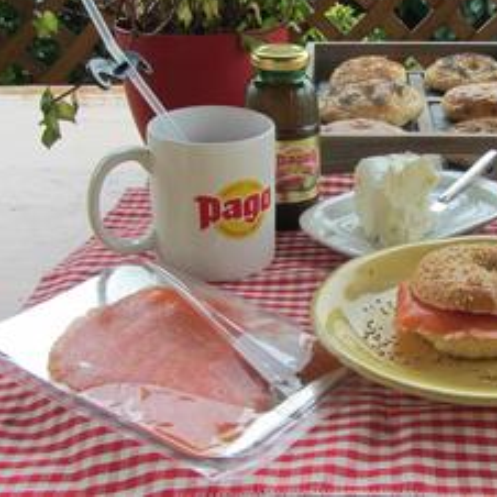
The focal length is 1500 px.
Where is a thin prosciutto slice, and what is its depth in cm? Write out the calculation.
Position in the image: (155, 352)
Edge pixels: (62, 335), (267, 385)
Size in pixels = √((267 − 62)² + (385 − 335)²) = 211 px
Actual size ≈ 13.1 cm
Depth = focal length × actual size / size in pixels = 1500 × 13.1 / 211 = 93.1 cm
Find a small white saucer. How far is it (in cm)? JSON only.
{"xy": [447, 223], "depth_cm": 113.0}
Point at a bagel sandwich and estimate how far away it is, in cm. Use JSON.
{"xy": [491, 300], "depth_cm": 90.8}
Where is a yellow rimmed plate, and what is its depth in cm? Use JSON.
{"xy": [487, 379], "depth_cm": 90.4}
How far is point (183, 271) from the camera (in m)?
1.049
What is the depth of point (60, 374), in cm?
91.1
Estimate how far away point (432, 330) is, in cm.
92.0
